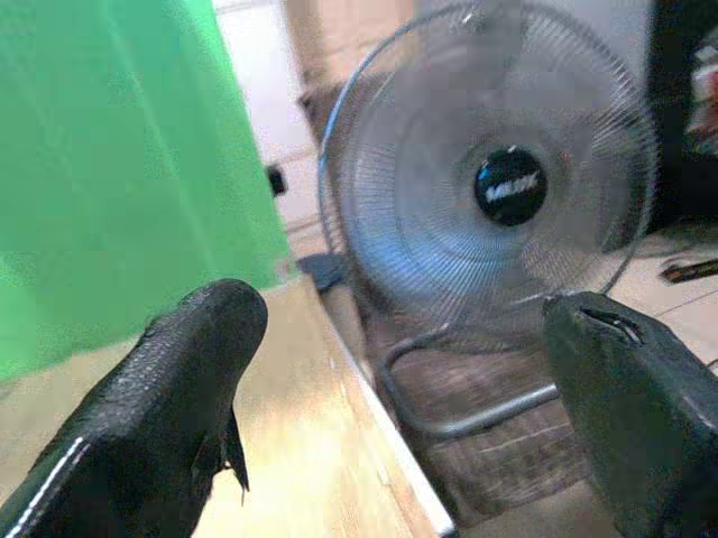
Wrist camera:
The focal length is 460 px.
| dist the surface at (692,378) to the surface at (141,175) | 17.7 inches |
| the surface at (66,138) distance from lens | 15.5 inches |
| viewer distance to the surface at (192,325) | 3.0 inches |
